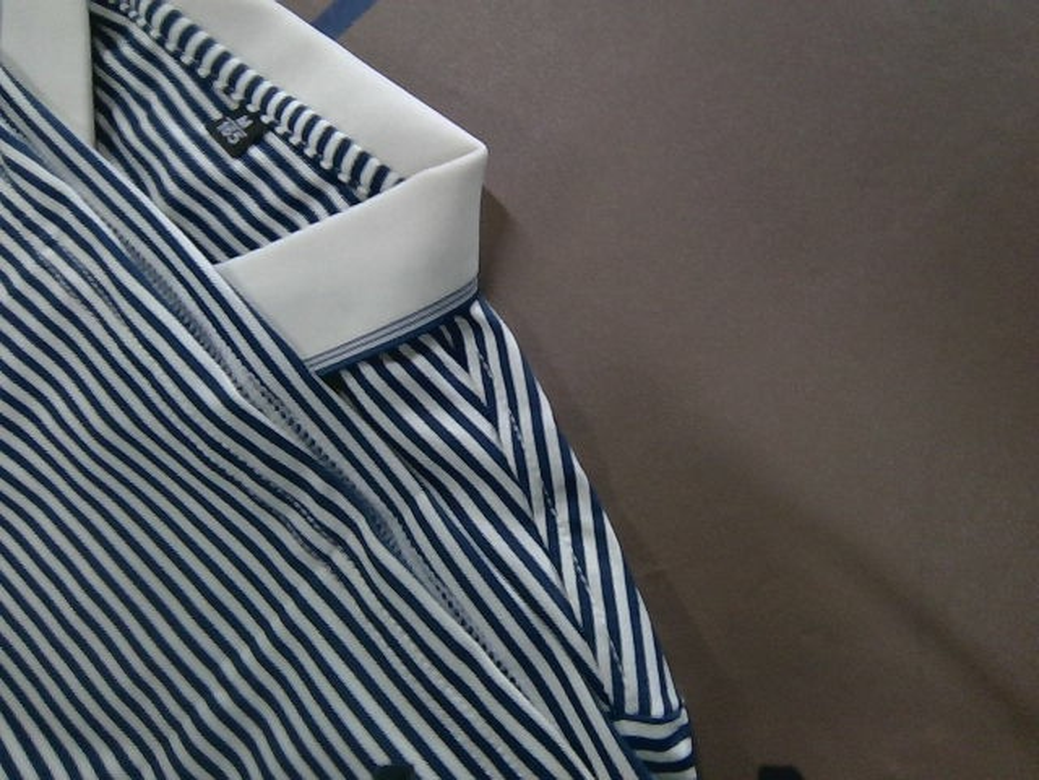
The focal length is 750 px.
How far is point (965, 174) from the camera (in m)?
0.191
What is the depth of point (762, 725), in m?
0.184
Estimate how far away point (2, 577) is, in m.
0.217
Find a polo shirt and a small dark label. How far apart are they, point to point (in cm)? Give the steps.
Polo shirt: pixel (309, 543), depth ≈ 20.4 cm
Small dark label: pixel (239, 129), depth ≈ 21.9 cm
Offset in the image plane ≈ 12.0 cm
Depth offset = 21.9 − 20.4 = 1.5 cm
Distance = √(offset in the image plane² + depth offset²) = √(12.0² + 1.5²) = 12.1 cm
